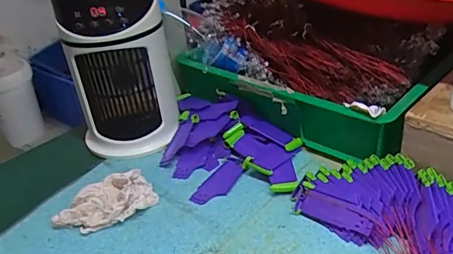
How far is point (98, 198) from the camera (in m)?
0.494
